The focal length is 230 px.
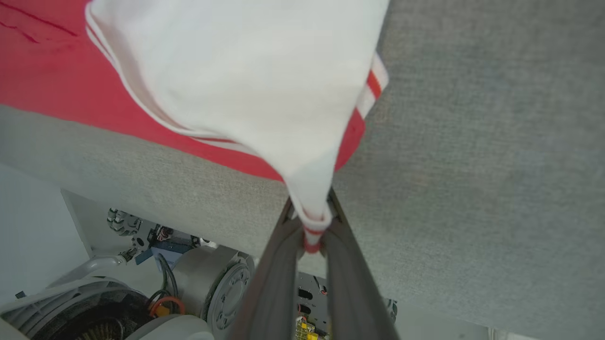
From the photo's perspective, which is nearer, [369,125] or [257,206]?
[369,125]

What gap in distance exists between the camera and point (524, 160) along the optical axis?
96 mm

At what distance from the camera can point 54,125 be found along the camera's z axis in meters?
0.199

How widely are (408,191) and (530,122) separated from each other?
56 mm

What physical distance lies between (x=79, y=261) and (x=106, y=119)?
3.782 feet

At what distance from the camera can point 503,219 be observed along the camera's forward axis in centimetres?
10.9

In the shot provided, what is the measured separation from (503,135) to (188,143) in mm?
161

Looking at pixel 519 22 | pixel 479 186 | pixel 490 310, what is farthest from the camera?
pixel 490 310

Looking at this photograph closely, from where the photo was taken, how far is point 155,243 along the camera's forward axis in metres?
0.606

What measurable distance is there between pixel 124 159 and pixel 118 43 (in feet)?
0.321

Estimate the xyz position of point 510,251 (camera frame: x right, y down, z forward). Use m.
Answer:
(0.108, 0.042, 0.115)

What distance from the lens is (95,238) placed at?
93.3 centimetres

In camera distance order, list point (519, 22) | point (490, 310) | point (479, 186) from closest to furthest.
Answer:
point (519, 22)
point (479, 186)
point (490, 310)

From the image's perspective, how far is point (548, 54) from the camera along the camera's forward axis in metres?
0.080

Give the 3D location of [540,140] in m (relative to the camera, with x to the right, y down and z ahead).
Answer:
(0.099, -0.012, 0.091)

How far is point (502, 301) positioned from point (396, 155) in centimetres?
11.4

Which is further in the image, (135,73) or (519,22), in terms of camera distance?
(135,73)

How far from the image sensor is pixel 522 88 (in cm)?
8.7

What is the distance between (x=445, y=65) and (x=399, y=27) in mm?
24

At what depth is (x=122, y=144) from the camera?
0.174 meters

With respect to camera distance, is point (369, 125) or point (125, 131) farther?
point (125, 131)

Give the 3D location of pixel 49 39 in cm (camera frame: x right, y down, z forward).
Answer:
(-16.2, -8.4, 13.9)

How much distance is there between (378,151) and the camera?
0.375 feet
